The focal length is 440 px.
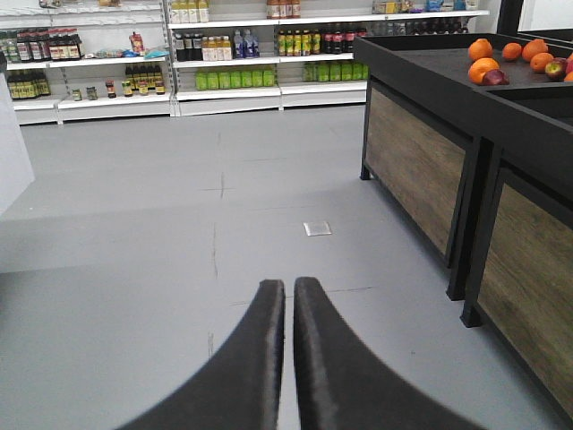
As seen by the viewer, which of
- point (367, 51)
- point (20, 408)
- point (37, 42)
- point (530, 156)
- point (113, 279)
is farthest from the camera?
point (37, 42)

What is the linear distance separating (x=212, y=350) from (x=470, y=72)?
4.061ft

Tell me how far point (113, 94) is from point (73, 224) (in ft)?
6.63

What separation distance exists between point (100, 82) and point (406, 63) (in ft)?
10.53

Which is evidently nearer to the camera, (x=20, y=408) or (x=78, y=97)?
(x=20, y=408)

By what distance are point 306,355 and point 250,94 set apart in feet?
12.83

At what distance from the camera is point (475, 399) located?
3.933 ft

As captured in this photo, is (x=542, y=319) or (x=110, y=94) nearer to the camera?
(x=542, y=319)

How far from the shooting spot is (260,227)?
2.08 m

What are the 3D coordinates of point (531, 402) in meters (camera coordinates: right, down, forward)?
(0.651, 0.533, 1.177)

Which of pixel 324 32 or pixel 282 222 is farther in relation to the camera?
pixel 324 32

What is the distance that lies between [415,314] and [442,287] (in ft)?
0.65

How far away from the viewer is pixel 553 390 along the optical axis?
1.04 meters

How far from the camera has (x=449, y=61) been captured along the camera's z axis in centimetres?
192.6

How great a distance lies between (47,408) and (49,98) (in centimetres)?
331.9

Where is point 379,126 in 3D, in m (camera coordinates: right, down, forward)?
(0.464, -0.364, 2.181)

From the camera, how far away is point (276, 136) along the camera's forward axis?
3305mm

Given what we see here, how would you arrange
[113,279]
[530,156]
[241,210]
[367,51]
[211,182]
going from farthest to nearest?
[211,182]
[241,210]
[367,51]
[113,279]
[530,156]

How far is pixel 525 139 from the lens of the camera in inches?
39.33

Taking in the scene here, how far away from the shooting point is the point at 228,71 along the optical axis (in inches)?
155.79

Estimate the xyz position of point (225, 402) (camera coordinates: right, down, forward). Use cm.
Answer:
(-0.9, 2.9, 6.5)

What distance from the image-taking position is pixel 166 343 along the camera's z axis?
1.44 metres

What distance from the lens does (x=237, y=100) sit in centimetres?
388.4
